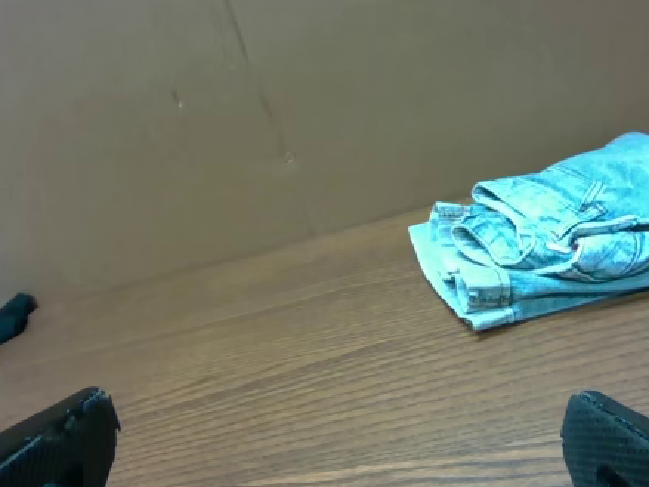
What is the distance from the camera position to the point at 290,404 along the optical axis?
0.381 m

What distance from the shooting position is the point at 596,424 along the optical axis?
3.25 inches

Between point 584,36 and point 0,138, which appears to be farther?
point 0,138

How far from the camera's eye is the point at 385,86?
0.550 metres

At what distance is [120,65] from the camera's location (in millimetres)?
559

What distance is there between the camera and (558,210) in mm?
442

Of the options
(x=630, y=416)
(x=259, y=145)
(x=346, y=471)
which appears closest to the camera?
(x=630, y=416)

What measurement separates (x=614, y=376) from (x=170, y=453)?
0.325 meters

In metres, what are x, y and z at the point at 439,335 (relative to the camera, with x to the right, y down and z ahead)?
(0.096, 0.076, 0.395)

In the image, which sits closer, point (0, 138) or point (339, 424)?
point (339, 424)

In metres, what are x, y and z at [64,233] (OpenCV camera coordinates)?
(-0.366, -0.015, 0.683)

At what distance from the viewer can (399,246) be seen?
1.804 feet

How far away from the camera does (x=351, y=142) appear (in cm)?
58.5

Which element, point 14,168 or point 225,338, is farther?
point 14,168

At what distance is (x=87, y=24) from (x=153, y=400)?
414 mm

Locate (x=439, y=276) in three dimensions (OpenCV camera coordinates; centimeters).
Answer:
(11.0, 3.1, 45.3)

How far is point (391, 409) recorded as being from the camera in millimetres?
341

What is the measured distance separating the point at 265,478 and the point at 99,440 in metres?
0.263

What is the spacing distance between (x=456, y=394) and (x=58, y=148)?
0.564m

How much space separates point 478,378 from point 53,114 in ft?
1.872

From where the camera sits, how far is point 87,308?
69.5 cm

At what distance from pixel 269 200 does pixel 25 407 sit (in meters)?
0.354

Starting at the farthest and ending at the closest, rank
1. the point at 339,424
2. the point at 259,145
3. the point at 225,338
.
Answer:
the point at 259,145
the point at 225,338
the point at 339,424
